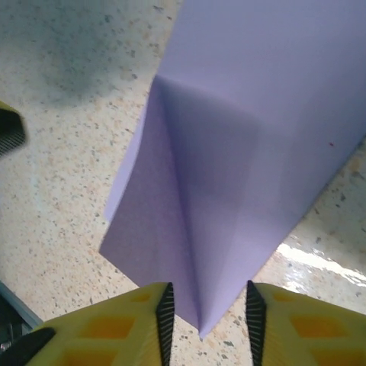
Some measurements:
Where do I need to move, side to side and up and down, to be pointing at the paper @ (266, 114)? -> 2.2 cm to the right, 4.5 cm up.
Would a 2.5 cm advance of the TCP along its approach vector fall short of the paper @ (266, 114)? -> Yes.
